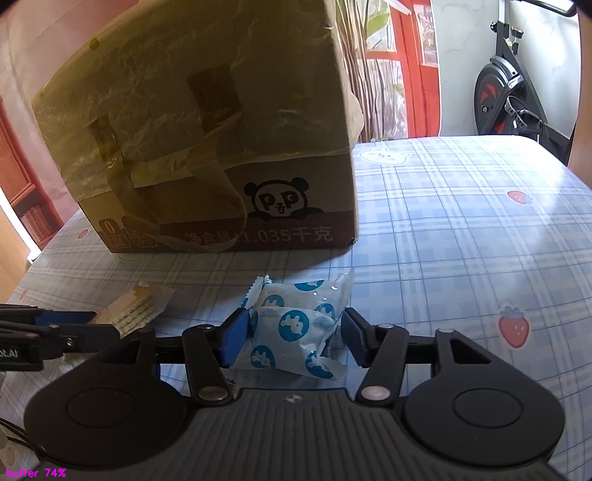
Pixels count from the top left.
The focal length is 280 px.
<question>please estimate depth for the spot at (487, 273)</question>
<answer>I'd say 161 mm.</answer>
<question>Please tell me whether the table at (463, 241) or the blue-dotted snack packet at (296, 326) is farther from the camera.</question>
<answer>My answer is the table.</answer>
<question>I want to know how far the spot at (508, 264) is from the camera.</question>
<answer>It's roughly 161 mm from the lens.</answer>
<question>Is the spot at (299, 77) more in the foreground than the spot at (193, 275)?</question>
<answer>Yes.</answer>
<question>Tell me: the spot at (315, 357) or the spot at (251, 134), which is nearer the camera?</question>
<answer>The spot at (315, 357) is closer to the camera.</answer>
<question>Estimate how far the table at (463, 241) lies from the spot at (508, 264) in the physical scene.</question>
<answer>They're about 43 mm apart.</answer>
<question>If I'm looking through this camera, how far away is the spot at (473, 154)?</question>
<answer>That's 286 mm.</answer>
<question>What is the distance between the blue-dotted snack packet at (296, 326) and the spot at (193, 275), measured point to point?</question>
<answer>The distance is about 148 mm.</answer>
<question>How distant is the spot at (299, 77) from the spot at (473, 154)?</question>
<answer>276 mm or so.</answer>
